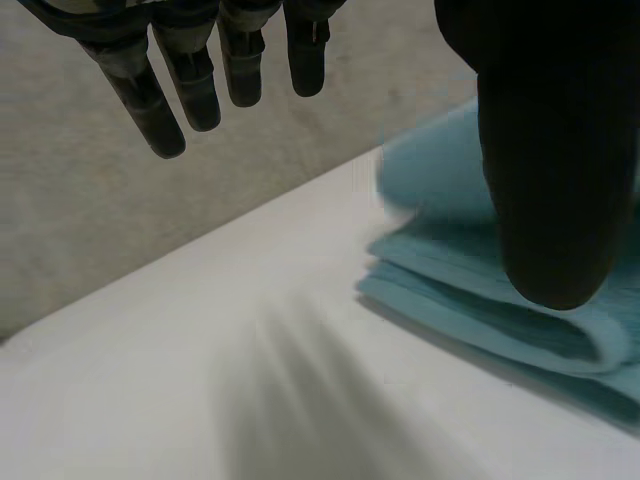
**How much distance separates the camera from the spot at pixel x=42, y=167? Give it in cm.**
56.1 cm.

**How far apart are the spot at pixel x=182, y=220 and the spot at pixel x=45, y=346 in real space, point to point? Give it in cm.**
26.1 cm.

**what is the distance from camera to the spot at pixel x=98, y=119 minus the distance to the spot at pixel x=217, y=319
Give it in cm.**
16.6 cm.

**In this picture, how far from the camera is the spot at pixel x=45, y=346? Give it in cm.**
51.0 cm.

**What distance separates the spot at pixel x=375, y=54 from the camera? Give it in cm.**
70.5 cm.

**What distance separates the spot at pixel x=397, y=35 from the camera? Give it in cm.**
71.1 cm.

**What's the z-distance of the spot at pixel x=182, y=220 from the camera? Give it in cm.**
65.5 cm.

